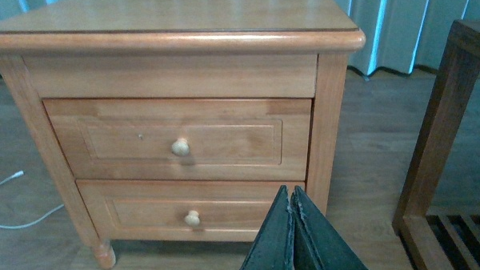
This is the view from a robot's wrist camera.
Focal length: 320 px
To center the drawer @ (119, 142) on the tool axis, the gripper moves 21.1 centimetres to the left and 19.1 centimetres down.
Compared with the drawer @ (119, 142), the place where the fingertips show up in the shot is lower.
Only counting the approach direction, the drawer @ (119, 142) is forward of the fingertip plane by 31.3 centimetres.
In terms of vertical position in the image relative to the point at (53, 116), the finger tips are further down.
